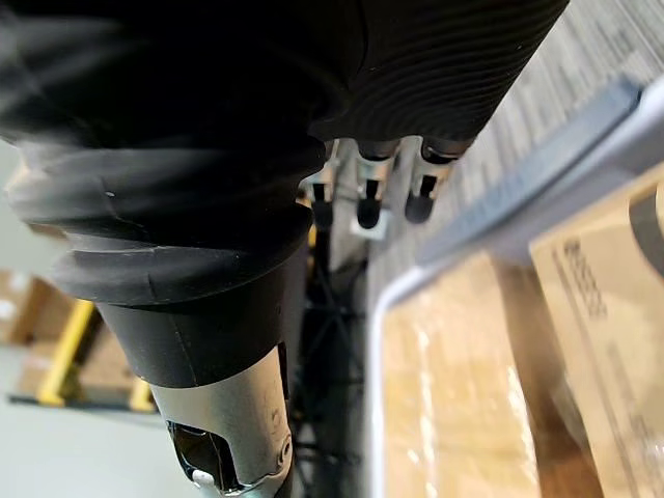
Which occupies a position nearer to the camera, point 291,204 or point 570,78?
point 291,204

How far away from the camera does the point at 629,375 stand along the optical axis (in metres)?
0.108

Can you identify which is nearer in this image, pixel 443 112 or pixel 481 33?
pixel 481 33

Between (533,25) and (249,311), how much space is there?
8.0cm

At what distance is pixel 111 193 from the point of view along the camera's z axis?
45 mm

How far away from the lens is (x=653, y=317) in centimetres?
10.4

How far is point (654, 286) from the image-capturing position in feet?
0.345

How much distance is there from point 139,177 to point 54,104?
0.52 inches

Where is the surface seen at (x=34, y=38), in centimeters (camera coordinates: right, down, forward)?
(-3.5, -2.7, 3.6)

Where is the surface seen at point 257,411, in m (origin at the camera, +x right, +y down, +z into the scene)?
(-0.015, 0.034, 0.071)

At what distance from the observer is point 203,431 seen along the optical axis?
66 mm

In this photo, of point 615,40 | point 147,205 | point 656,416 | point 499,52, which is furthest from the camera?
point 615,40

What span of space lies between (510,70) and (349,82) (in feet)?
0.131

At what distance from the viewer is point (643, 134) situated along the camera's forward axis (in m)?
0.128

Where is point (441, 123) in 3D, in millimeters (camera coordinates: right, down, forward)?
(34, -39, 89)

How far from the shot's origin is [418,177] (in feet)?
0.467

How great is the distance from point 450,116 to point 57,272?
0.315ft

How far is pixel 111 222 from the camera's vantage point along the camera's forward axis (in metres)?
0.048

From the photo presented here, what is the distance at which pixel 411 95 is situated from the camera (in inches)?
3.03

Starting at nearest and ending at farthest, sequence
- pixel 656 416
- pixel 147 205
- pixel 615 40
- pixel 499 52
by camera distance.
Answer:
1. pixel 147 205
2. pixel 499 52
3. pixel 656 416
4. pixel 615 40

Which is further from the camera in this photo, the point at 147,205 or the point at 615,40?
the point at 615,40

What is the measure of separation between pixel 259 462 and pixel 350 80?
0.094 meters

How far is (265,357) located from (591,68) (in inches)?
35.44
